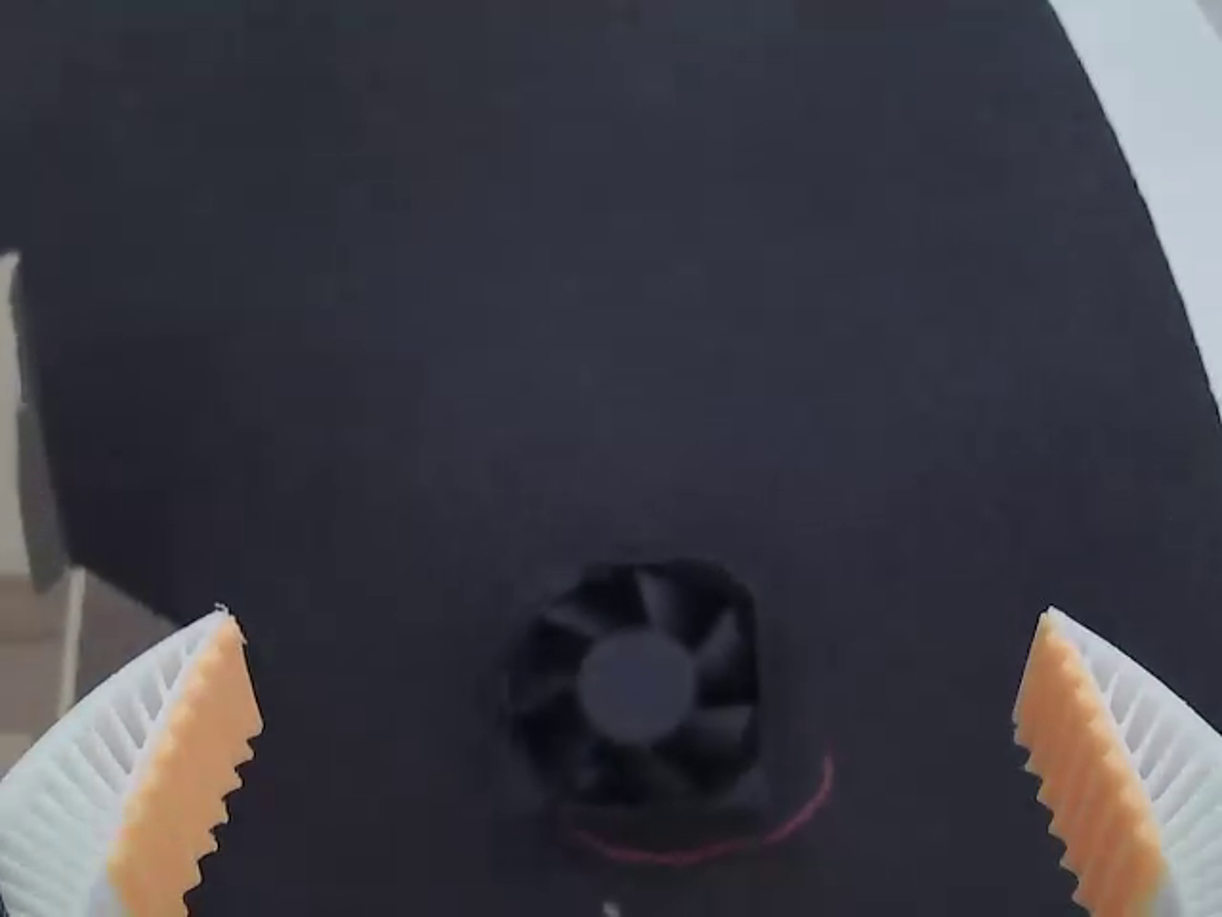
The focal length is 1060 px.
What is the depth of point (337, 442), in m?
0.467
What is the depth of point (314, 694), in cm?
41.8
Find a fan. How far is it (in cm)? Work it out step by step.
Position in the image: (642, 694)
Endpoints: (508, 691), (758, 681)
Size in the image = √((758 − 508)² + (691 − 681)²) = 250 px
Physical size ≈ 9.1 cm
Depth = focal length × physical size / size in the image = 1060 × 9.1 / 250 = 38.6 cm
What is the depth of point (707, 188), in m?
0.497
